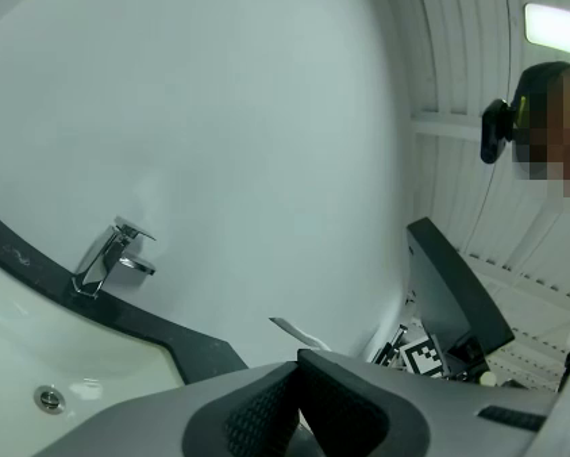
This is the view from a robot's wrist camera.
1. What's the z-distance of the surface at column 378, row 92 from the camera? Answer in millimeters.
944 millimeters.
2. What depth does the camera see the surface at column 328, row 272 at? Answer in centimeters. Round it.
104 centimeters.
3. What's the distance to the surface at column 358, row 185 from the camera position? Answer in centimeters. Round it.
102 centimeters.
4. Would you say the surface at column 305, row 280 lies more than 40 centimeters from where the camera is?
Yes.
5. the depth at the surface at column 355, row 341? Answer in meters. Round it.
1.87 meters.
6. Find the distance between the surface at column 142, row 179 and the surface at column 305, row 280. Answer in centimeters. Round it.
74 centimeters.
